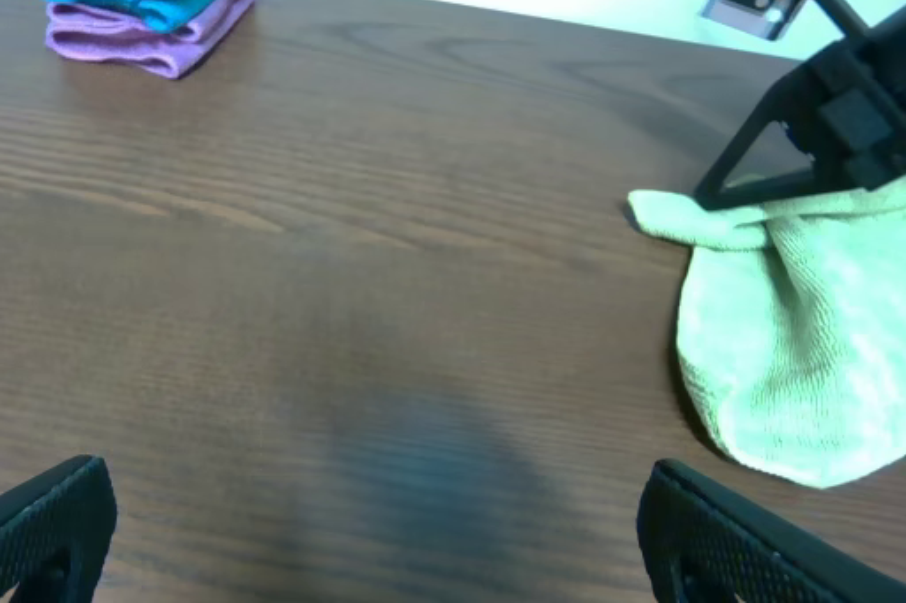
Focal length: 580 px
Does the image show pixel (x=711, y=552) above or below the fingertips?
Pixel (x=711, y=552) appears below the fingertips in the image.
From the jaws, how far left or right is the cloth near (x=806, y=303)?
Roughly 23.3 centimetres right.
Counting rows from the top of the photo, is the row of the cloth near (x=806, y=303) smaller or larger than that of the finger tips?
The row number is smaller for the cloth near (x=806, y=303).
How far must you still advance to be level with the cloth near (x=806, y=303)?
I'd say 20.0 centimetres.
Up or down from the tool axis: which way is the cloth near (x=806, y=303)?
Shift down.
